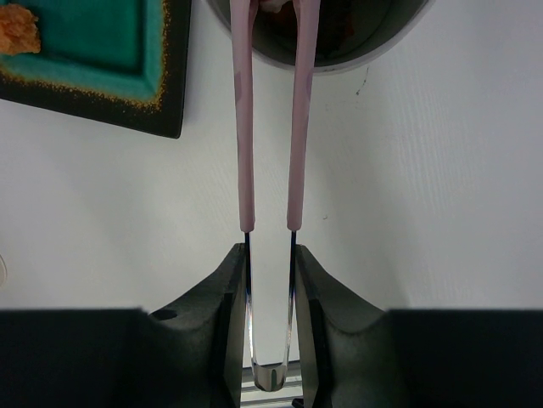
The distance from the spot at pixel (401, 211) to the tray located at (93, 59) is 31.4 centimeters.
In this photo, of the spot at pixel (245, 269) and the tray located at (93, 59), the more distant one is the tray located at (93, 59).
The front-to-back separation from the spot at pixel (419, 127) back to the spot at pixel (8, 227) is 11.9 centimeters.
